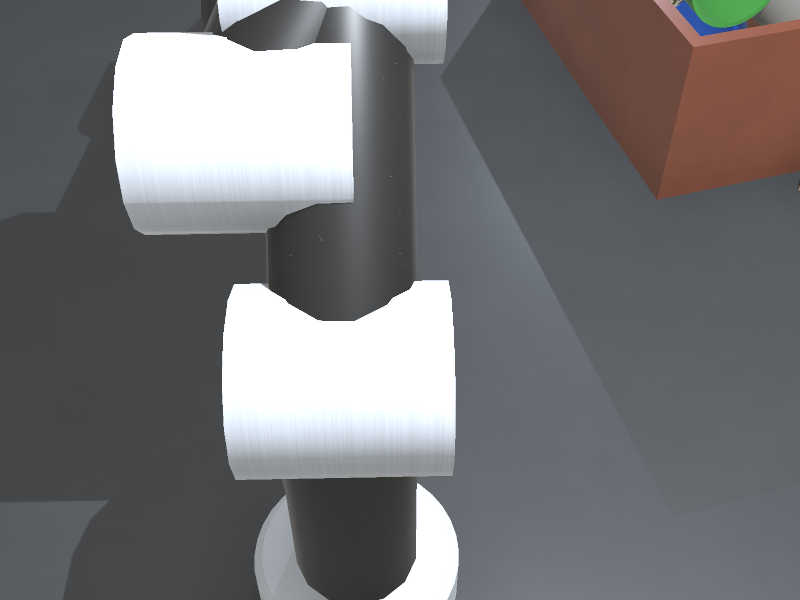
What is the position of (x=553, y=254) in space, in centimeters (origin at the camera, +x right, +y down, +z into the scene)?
(9.9, -2.9, 65.1)

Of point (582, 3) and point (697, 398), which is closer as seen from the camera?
point (697, 398)

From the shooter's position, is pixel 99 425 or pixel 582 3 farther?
pixel 582 3

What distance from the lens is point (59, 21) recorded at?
0.840 metres

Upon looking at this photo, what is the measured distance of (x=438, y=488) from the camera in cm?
53.4

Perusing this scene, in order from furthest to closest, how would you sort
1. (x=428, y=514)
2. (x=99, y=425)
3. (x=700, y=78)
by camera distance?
(x=700, y=78), (x=99, y=425), (x=428, y=514)

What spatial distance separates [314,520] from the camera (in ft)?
1.333

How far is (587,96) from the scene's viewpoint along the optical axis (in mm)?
764

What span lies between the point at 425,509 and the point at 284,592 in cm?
7.7

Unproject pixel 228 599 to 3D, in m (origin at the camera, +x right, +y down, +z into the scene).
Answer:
(-0.083, 0.145, 0.492)

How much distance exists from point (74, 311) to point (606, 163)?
0.371 m

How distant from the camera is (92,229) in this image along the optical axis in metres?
0.670

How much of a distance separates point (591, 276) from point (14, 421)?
0.353 m

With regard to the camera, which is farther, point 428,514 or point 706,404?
point 706,404

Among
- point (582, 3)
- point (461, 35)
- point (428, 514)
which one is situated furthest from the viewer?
point (461, 35)

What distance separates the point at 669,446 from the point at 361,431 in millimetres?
262

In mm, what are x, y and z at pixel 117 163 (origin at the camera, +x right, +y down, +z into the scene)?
(-94, -45, 338)

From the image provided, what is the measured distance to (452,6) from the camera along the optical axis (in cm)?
85.2

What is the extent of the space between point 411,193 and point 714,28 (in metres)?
0.444

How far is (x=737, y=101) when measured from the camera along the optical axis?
25.22 inches

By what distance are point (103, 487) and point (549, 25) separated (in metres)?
0.501

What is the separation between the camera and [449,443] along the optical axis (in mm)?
349

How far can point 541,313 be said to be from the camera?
2.024 ft
